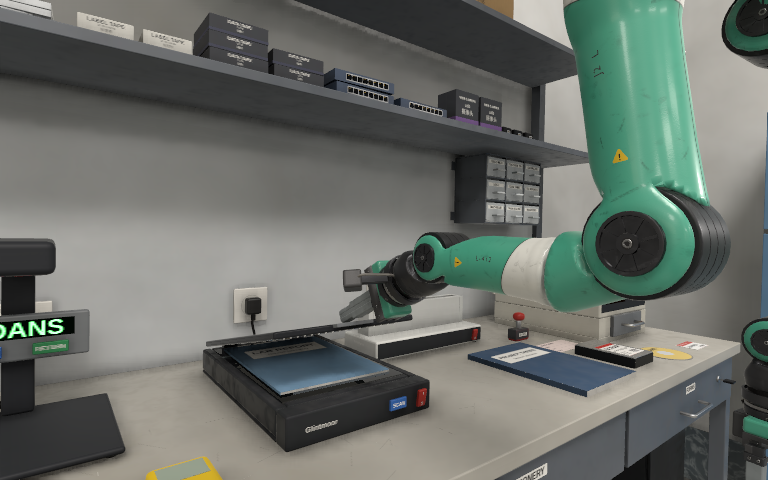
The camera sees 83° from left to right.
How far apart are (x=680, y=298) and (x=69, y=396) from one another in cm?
241.8

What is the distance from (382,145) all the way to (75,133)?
29.85 inches

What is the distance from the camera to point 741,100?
193.6 centimetres

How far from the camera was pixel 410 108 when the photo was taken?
106.1cm

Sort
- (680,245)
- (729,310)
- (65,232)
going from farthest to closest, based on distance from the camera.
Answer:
(729,310)
(65,232)
(680,245)

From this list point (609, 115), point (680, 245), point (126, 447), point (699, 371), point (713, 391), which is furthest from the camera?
point (713, 391)

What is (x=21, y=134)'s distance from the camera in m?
0.803

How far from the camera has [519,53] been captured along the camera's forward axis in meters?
1.451

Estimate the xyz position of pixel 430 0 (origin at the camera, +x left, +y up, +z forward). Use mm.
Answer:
(-121, 623, 1131)

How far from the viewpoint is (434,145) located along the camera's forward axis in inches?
53.71

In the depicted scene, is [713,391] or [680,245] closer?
[680,245]

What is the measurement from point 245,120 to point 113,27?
384 mm

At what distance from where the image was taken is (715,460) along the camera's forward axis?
4.237 feet

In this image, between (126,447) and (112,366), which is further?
(112,366)

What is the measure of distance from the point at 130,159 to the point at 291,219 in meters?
0.384

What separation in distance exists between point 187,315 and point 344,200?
0.502 metres

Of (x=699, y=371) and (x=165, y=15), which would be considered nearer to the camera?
(x=165, y=15)

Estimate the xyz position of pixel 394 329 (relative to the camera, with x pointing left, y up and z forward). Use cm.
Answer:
(-2.7, -22.8, 110.6)

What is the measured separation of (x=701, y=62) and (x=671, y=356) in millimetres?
1668

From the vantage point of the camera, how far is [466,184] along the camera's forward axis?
57.54 inches

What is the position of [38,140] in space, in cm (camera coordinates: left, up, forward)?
(65.1, 18.7, 81.8)

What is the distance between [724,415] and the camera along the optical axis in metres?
1.275

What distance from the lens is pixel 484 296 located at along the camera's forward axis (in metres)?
1.614
